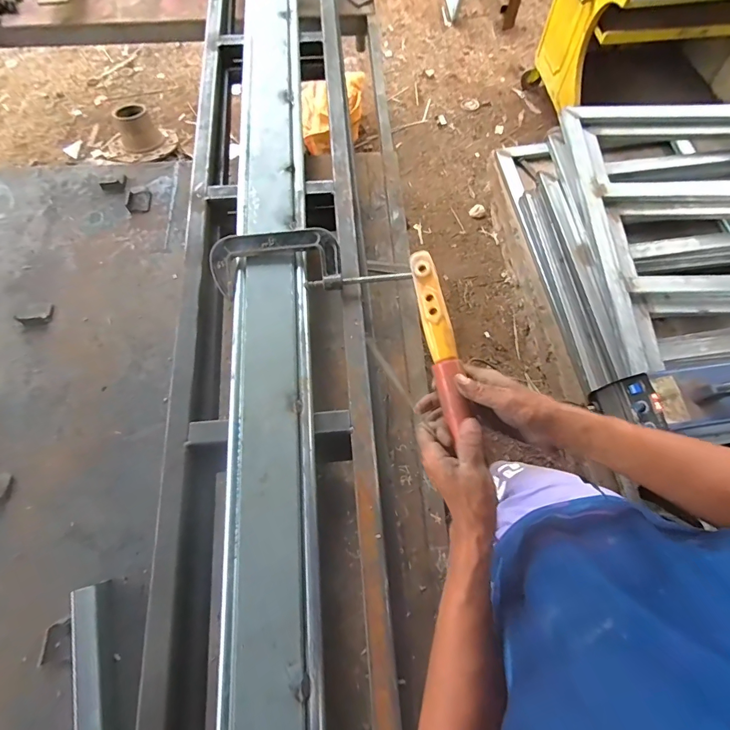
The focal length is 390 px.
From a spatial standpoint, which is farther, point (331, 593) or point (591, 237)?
point (591, 237)

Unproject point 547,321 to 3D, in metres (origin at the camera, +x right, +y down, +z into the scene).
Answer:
(0.716, -0.172, 1.531)

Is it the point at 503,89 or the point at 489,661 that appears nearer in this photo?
the point at 489,661

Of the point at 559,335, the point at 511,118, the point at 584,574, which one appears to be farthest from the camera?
the point at 511,118

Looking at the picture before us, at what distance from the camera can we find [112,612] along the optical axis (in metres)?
0.659

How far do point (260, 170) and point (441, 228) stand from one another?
4.137ft

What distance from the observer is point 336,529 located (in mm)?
716

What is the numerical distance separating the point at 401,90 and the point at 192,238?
2091mm

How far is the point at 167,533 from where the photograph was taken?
0.598 meters

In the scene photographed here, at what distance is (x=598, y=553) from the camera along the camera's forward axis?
0.351 meters

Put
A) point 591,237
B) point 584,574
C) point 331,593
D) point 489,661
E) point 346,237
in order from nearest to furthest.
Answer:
point 584,574
point 489,661
point 331,593
point 346,237
point 591,237

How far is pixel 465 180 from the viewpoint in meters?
2.038

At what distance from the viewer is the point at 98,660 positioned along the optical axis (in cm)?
62.2

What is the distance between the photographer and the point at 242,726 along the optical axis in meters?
0.484

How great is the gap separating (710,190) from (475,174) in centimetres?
98.9

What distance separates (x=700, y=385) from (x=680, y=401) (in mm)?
59

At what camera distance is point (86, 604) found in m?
0.646

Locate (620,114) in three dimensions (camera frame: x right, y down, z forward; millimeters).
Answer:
(963, -945, 1467)

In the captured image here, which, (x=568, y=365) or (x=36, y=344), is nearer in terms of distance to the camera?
(x=36, y=344)

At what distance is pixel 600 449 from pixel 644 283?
1.108 m

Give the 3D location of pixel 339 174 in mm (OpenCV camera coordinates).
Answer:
(-59, -430, 880)

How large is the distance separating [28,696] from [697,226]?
100.57 inches

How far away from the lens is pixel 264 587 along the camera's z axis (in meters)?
0.551
